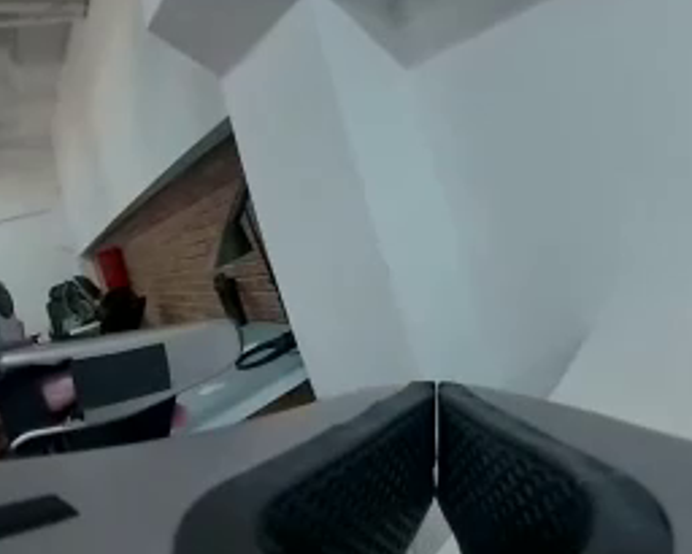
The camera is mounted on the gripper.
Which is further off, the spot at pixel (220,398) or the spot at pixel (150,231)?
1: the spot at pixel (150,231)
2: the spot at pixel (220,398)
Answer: 1: the spot at pixel (150,231)
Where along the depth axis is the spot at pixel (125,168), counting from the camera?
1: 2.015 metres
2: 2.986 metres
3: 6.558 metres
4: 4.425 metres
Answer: 1: 2.015 metres
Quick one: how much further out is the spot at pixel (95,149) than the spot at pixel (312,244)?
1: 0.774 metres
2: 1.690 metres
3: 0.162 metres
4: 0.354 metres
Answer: 2: 1.690 metres
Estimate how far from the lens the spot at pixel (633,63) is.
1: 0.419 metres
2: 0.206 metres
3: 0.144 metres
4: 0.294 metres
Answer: 1: 0.419 metres
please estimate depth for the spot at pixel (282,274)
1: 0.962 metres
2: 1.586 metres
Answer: 1: 0.962 metres
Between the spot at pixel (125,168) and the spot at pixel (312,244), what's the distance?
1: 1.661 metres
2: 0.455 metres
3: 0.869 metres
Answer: 1: 1.661 metres
